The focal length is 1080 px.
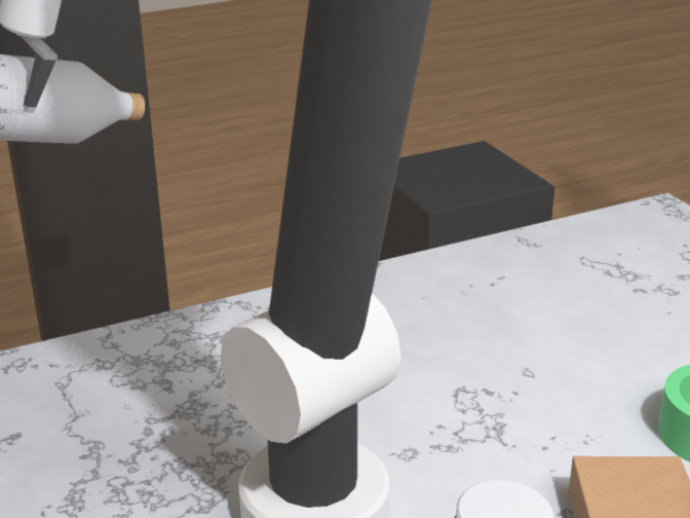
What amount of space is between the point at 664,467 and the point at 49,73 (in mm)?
678

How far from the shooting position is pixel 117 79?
5.088 feet

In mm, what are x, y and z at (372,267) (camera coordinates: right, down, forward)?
(20, 6, 781)

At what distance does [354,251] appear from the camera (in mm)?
755

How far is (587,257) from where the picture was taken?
4.374 ft

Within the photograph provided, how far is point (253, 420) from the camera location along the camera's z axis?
0.858 metres

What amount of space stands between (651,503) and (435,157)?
4.705 ft

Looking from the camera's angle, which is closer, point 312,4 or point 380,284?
point 312,4

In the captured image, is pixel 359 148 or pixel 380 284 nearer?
pixel 359 148

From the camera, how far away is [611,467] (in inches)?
36.36

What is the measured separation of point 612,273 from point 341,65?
28.40 inches

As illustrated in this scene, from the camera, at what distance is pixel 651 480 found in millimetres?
908

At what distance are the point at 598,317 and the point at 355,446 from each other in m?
0.430

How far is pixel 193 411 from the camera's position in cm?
106.3

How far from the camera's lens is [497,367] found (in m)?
1.128

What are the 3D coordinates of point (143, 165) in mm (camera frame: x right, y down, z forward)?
(-305, -141, 1627)

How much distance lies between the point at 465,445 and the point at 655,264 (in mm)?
432

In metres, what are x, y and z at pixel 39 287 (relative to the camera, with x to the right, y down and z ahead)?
(-0.468, 0.043, 1.640)

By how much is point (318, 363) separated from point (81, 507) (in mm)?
286

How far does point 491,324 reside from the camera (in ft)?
3.940
